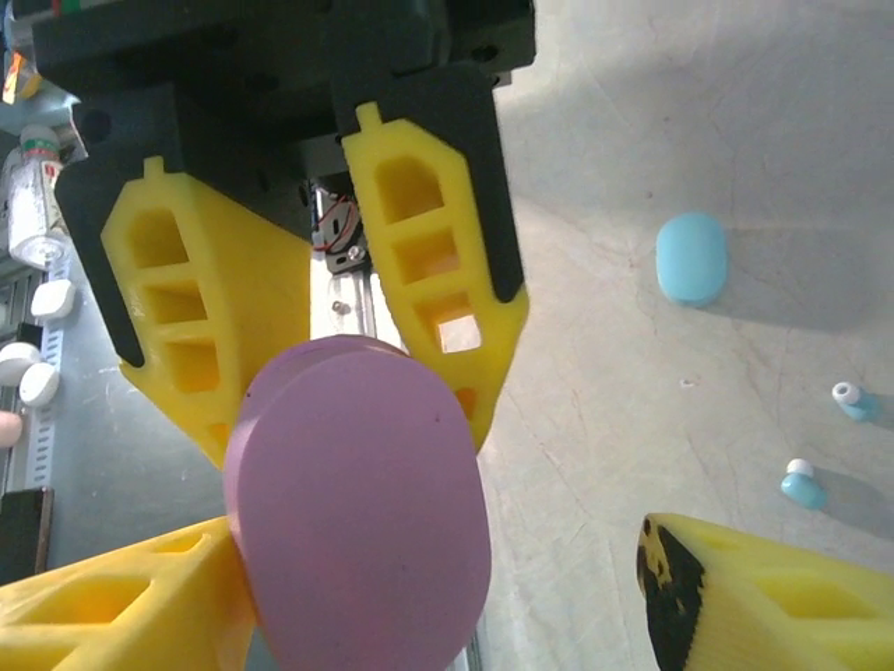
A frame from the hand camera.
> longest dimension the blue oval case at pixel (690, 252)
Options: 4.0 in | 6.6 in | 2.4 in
2.4 in
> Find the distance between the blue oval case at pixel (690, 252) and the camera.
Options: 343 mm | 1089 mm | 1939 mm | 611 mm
343 mm
